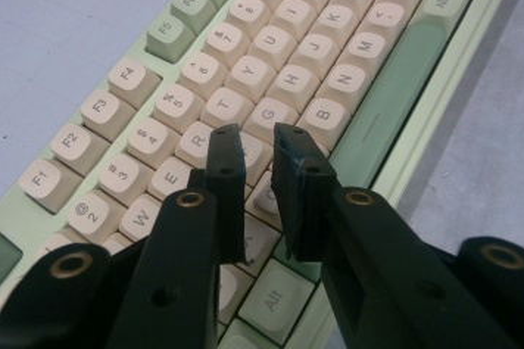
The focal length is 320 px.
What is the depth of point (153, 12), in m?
0.212
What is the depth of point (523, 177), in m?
0.130
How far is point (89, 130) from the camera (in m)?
0.139
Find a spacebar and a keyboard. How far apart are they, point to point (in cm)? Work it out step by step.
Spacebar: pixel (364, 146), depth ≈ 11.8 cm
Keyboard: pixel (342, 65), depth ≈ 13.3 cm
Offset in the image plane ≈ 3.5 cm
Depth offset = 13.3 - 11.8 = 1.5 cm
Distance = √(offset in the image plane² + depth offset²) = √(3.5² + 1.5²) = 3.8 cm
